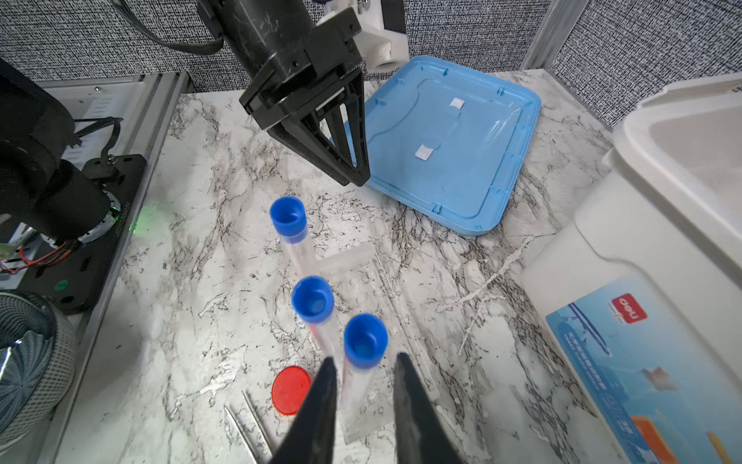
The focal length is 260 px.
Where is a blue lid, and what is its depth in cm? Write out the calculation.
Position in the image: (375, 337)
Opposite edges: (344, 341), (387, 341)
Size in pixels = 387 - 344 = 43 px
Actual size: about 1.4 cm
Depth = focal length * actual size / size in pixels = 260 * 1.4 / 43 = 8.5 cm
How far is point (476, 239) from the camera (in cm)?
30.8
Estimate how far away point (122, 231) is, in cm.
29.6
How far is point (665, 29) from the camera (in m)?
0.390
